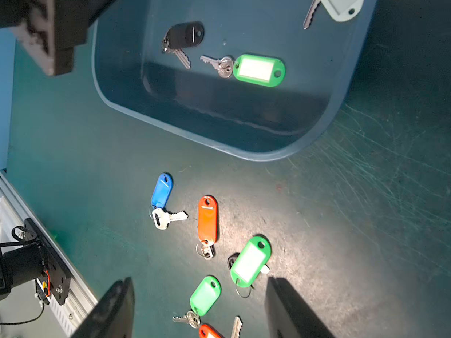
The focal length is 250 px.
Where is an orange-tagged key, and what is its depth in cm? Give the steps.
Pixel: (208, 219)
Edges: (208, 195), (208, 243)
Span in pixels = 243 − 195 = 48 px
Physical span ≈ 4.8 cm
Depth = focal length × physical span / span in pixels = 250 × 4.8 / 48 = 25.0 cm
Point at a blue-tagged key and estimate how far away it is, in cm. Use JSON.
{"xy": [161, 191], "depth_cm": 29.8}
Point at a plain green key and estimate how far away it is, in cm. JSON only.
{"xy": [205, 295], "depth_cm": 26.6}
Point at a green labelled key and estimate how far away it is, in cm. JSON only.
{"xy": [250, 261], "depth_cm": 22.7}
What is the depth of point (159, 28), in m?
0.289
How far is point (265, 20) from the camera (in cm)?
21.5
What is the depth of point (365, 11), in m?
0.125
